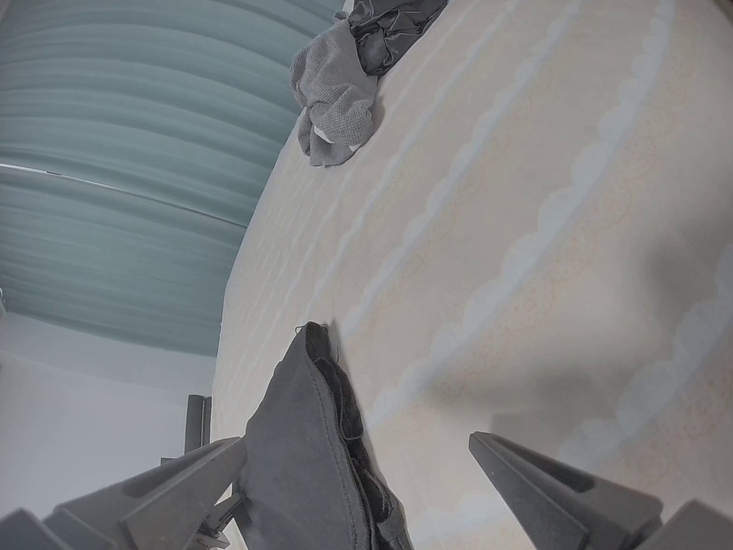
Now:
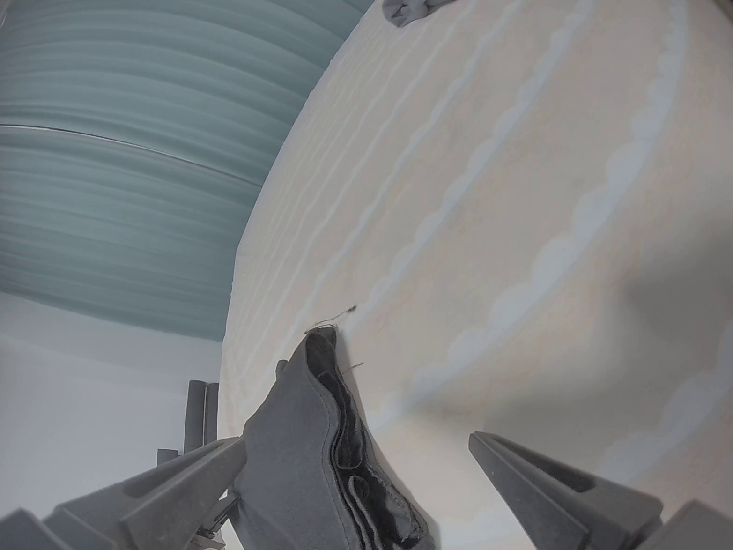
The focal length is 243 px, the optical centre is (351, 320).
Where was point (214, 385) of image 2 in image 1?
[210, 399]
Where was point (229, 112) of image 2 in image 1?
[213, 159]
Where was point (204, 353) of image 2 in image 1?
[201, 369]
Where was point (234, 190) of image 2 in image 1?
[223, 230]
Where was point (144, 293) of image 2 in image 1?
[145, 316]
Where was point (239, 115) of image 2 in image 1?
[222, 162]
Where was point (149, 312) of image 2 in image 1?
[150, 332]
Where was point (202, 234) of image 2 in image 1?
[195, 266]
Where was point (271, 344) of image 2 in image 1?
[235, 420]
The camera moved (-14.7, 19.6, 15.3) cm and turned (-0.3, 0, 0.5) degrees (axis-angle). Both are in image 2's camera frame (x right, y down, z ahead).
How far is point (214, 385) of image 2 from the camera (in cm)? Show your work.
Match in image 1: (210, 399)
Lens distortion: too large to triangulate
Depth by eye ≈ 205.1 cm
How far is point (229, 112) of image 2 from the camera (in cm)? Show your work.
Match in image 1: (213, 159)
Lens distortion: too large to triangulate
Depth by eye ≈ 97.4 cm
